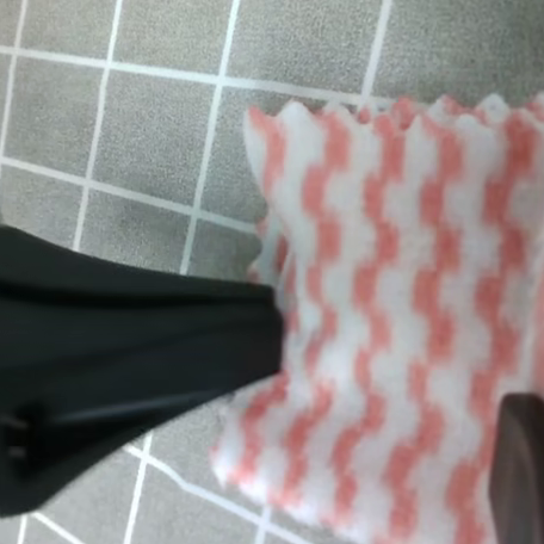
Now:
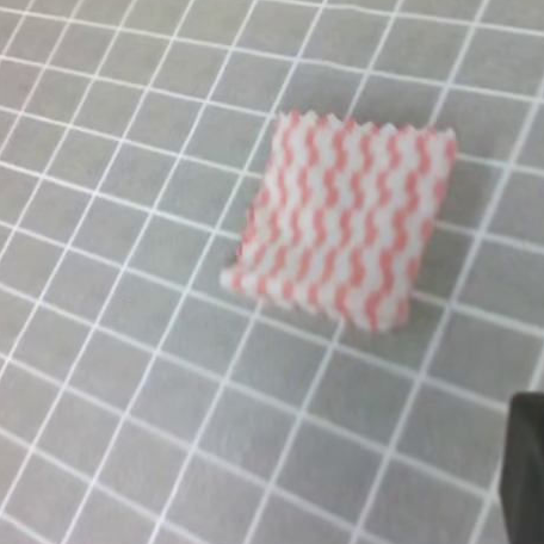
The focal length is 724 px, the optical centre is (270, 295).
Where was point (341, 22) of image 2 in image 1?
out of view
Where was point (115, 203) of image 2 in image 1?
hidden
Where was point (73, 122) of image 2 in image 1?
out of view
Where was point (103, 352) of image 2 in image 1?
out of view
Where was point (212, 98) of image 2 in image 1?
[117, 60]
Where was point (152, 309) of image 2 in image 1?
[102, 491]
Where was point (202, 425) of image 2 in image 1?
out of view
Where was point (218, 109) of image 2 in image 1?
[131, 81]
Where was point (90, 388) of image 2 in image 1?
out of view
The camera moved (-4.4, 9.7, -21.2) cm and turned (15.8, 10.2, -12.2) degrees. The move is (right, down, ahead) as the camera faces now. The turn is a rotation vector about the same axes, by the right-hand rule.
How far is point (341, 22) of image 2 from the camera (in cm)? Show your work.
In image 1: out of view, so can't triangulate
Depth by eye ≈ 42.7 cm
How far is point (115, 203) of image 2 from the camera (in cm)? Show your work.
In image 1: hidden, so can't triangulate
Depth by eye ≈ 44.5 cm
